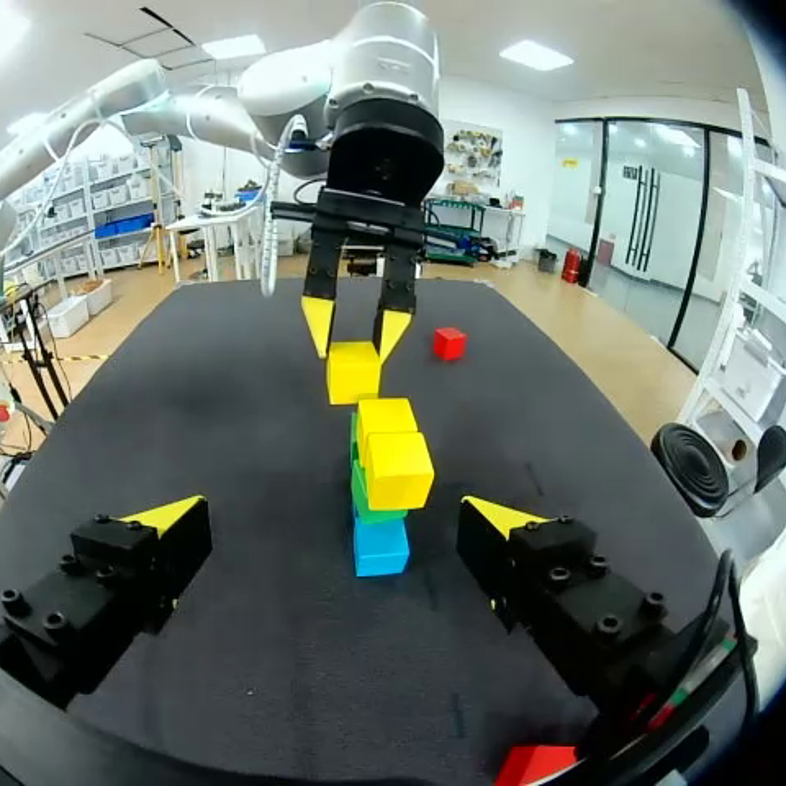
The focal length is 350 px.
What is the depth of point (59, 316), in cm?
204.6
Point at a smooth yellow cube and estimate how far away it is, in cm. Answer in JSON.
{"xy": [380, 416], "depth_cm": 19.6}
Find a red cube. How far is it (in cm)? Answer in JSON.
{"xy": [451, 343], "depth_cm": 41.6}
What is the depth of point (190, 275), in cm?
321.7
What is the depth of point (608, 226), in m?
3.063
